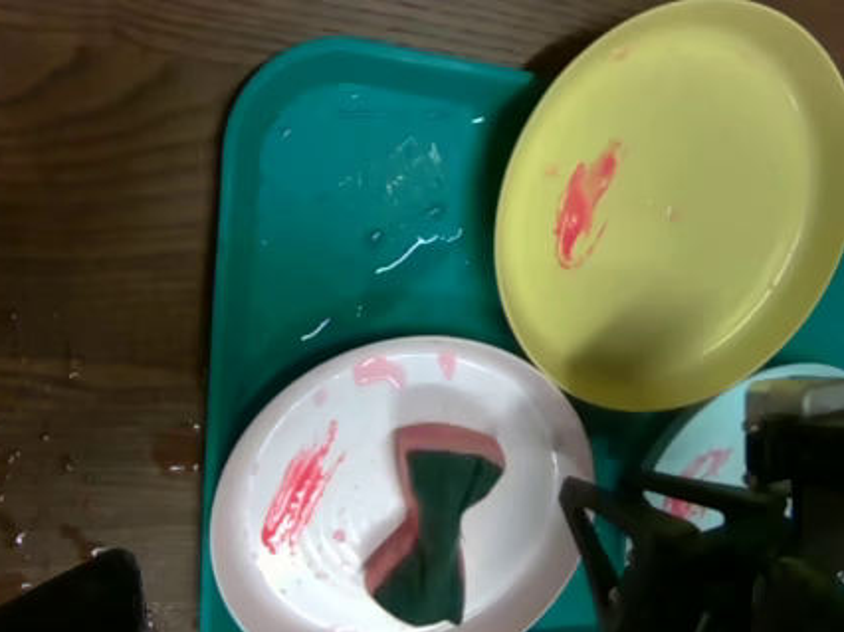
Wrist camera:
fingers to the white plate located at (417, 379) forward along the gripper's axis: 198 mm.
the white plate located at (417, 379) offset from gripper (L/R): Left 16 mm.
